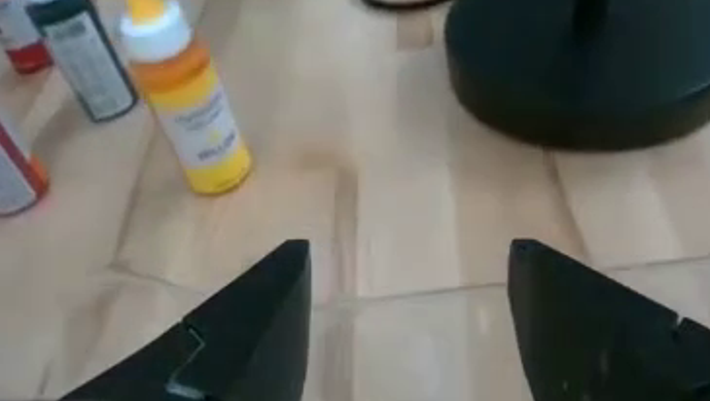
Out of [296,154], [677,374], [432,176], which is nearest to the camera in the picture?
[677,374]

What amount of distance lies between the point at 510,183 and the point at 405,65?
0.12 metres

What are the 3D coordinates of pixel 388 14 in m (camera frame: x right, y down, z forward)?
(0.022, -0.123, 0.413)

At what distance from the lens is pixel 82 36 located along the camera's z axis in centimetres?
34.7

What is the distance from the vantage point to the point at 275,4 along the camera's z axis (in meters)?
0.45

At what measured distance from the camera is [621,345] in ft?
0.23

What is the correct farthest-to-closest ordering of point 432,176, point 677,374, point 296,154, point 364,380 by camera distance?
point 296,154 > point 432,176 > point 364,380 > point 677,374

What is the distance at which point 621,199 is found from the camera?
0.27 m

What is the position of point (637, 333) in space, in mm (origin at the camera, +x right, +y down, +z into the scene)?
(31, 15, 71)

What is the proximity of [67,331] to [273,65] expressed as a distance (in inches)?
7.82

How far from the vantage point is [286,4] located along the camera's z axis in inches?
17.55

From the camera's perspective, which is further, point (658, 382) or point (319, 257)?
point (319, 257)

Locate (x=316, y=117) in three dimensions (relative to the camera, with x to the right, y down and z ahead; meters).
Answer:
(-0.022, -0.046, 0.351)

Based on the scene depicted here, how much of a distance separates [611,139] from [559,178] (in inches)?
1.18

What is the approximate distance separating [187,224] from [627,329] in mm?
265

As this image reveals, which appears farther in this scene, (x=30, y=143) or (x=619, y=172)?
(x=30, y=143)

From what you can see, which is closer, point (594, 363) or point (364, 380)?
point (594, 363)

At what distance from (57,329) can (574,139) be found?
24.8 centimetres

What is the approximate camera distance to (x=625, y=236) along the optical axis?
26.0 centimetres

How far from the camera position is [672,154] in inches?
11.21

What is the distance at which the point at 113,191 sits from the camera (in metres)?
0.34

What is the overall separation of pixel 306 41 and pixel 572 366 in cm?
35.4

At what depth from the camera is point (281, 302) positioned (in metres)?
0.08
